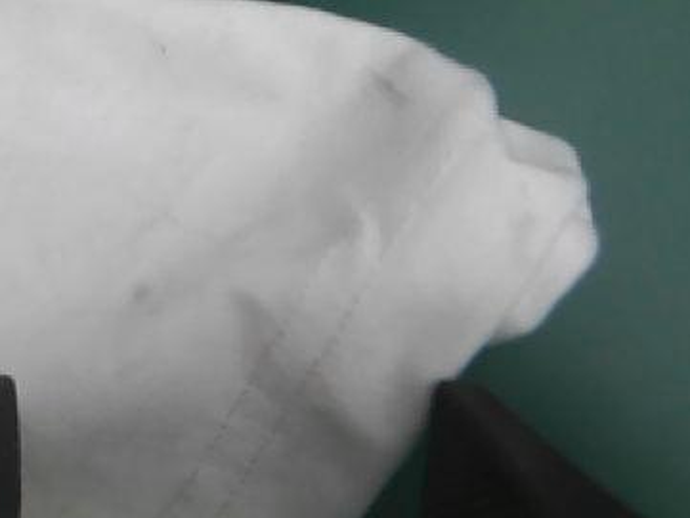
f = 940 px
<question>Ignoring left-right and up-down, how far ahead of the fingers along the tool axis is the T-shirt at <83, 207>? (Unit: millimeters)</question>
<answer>~34 mm.</answer>
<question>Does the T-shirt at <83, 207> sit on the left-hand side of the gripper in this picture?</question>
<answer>Yes.</answer>
